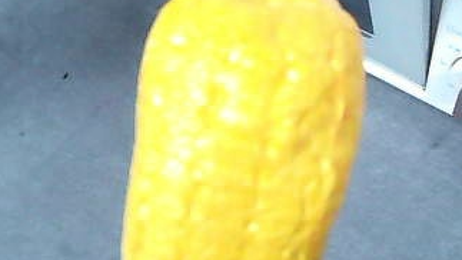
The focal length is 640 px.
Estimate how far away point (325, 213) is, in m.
0.103
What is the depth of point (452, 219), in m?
0.409
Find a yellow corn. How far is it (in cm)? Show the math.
Pixel: (238, 202)
Endpoints: (123, 237), (321, 257)
Size in pixels = √((321 − 123)² + (257 − 237)²) = 199 px
Physical size ≈ 3.3 cm
Distance from the camera = focal length × physical size ÷ size in pixels = 640 × 3.3 ÷ 199 = 10.6 cm
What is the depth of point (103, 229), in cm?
45.3
